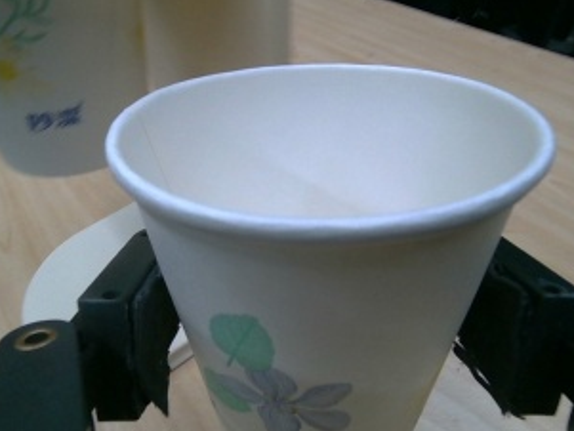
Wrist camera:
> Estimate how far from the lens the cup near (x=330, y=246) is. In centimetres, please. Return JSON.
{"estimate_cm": 4.2}
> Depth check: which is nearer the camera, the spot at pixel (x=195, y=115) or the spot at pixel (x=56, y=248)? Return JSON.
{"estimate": "spot at pixel (x=195, y=115)"}
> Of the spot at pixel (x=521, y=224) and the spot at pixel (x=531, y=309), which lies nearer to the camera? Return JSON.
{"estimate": "spot at pixel (x=531, y=309)"}
